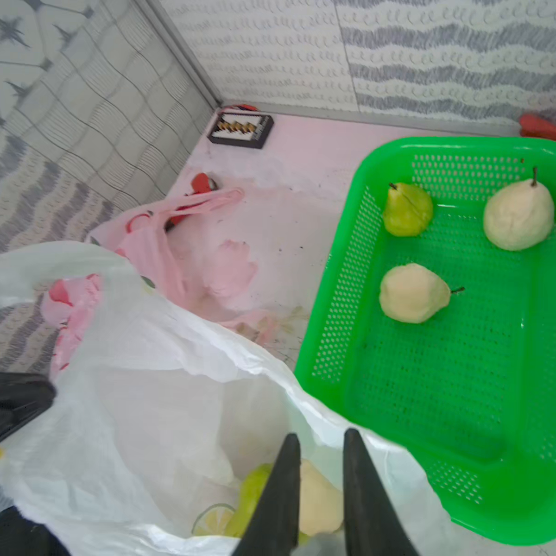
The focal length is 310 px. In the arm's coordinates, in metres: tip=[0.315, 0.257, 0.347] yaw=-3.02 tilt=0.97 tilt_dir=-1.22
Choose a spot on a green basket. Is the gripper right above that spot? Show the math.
Green basket: pixel (474, 387)
Where the gripper would land: (405, 445)
Offset right in the image ≈ 0.087 m
Offset up in the image ≈ 0.058 m
Image right, in the arm's axes = (cos(yaw), sin(yaw)) = (cos(-3.02), sin(-3.02)) = (-0.993, -0.121)
Image up, in the arm's axes = (-sin(yaw), cos(yaw)) = (0.121, -0.993)
Move = offset right × image right + offset up × image up = 0.087 × (-0.993, -0.121) + 0.058 × (0.121, -0.993) = (-0.079, -0.068) m
New position = tip + move = (0.315, 0.257) + (-0.079, -0.068) = (0.236, 0.189) m
Length of the move = √((-0.079)² + (-0.068)²) = 0.104 m
Lined up (within 0.02 m)? 0.104 ≥ 0.02, so no
